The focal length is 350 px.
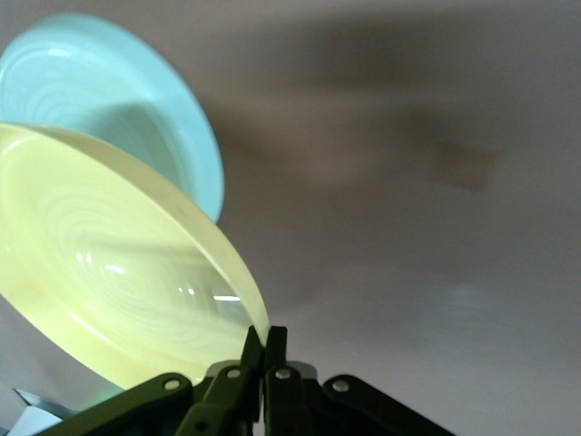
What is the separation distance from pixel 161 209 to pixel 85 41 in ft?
0.552

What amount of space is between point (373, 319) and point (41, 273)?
214 millimetres

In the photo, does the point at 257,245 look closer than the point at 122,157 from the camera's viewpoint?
No

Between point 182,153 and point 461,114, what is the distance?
0.543ft

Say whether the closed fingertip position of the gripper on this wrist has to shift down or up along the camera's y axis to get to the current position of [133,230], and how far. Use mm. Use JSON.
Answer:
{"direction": "up", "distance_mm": 55}

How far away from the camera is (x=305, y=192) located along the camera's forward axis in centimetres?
22.8

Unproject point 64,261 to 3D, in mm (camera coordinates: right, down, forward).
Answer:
(-118, 22, 180)

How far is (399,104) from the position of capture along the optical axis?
0.181 m

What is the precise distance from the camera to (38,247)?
0.178 meters

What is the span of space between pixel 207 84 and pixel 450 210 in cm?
16.2

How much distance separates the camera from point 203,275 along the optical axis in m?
0.154

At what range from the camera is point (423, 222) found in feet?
0.689

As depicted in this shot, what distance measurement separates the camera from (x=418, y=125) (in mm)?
183

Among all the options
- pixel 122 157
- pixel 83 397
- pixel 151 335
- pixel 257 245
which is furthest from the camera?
pixel 83 397

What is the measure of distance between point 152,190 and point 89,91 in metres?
0.157

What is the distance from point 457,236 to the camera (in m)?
0.207

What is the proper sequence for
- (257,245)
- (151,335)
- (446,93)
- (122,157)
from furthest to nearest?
(257,245) > (151,335) > (446,93) > (122,157)

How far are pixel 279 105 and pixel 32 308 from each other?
0.173 meters

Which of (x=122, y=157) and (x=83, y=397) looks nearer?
(x=122, y=157)

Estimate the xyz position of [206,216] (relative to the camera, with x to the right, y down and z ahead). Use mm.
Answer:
(-32, -1, 131)

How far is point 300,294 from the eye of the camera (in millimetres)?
277

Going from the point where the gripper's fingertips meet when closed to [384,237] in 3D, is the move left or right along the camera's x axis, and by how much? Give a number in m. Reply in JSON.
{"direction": "right", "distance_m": 0.069}

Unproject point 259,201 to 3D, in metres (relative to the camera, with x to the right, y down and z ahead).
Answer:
(-0.023, -0.013, 0.244)

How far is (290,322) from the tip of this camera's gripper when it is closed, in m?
0.137

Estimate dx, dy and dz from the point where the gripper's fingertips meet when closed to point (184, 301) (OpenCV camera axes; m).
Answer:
(-0.041, -0.020, 0.005)

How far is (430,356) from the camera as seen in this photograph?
263mm

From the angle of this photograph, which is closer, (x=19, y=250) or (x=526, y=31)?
(x=526, y=31)
